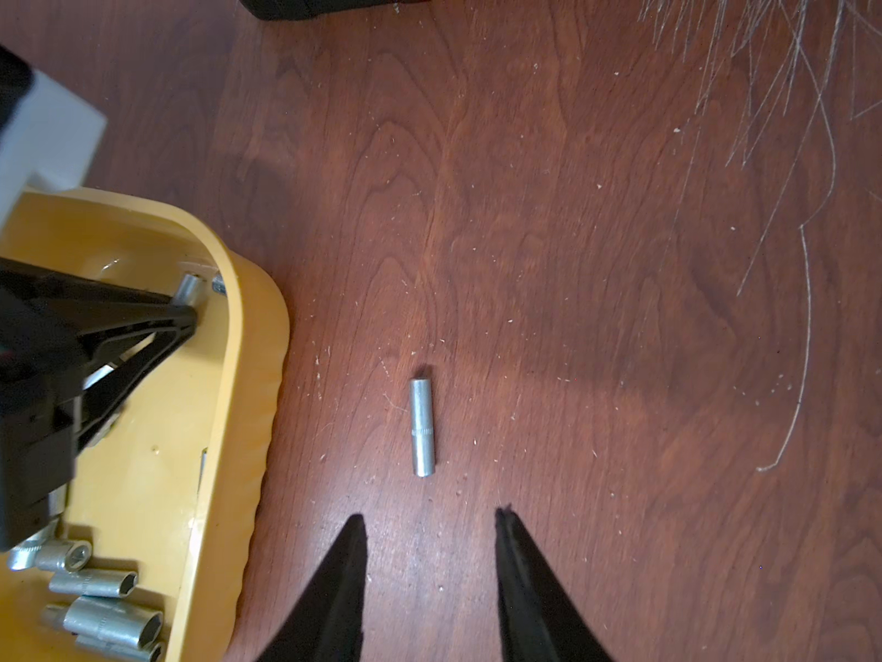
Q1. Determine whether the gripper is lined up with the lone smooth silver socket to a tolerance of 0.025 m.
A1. No.

